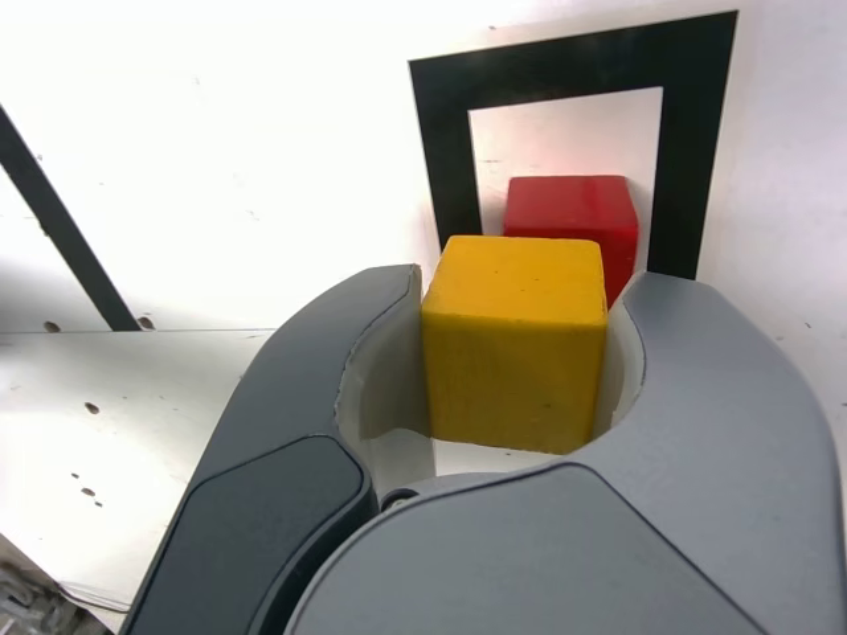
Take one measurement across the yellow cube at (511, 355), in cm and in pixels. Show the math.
Physical span ≈ 5.2 cm
Endpoints: (508, 447), (517, 238)
Span in pixels = √((517 - 508)² + (447 - 238)²) = 209 px
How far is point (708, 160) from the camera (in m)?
0.170
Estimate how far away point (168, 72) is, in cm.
18.7
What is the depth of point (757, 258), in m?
0.187
